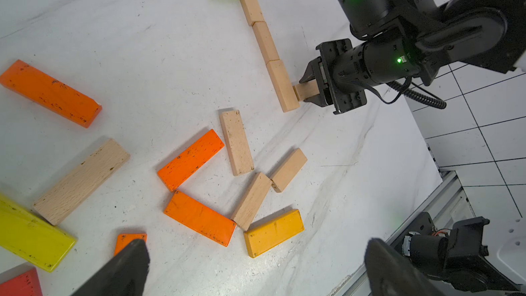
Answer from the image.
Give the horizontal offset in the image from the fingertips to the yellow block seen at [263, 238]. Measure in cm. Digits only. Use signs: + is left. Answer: -2.0
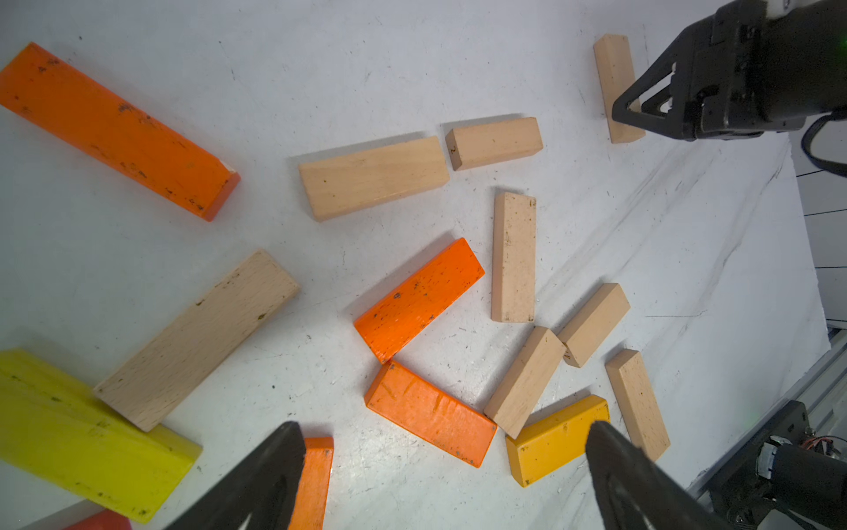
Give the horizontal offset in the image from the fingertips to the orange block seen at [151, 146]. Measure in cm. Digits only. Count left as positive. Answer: 13.6
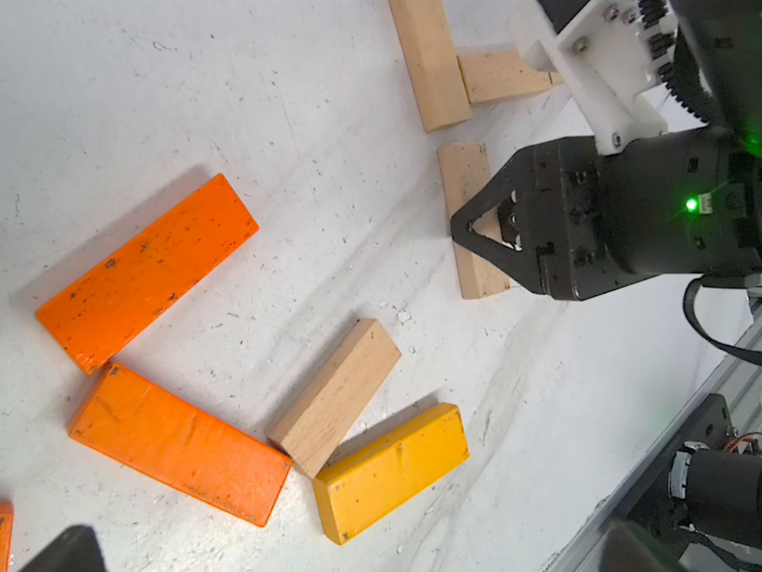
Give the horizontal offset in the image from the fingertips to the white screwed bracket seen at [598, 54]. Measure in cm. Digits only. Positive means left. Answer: -12.1
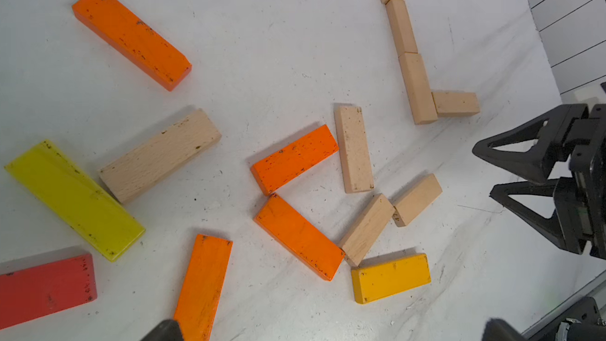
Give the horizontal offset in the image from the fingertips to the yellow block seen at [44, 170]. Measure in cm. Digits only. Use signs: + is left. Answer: 18.9
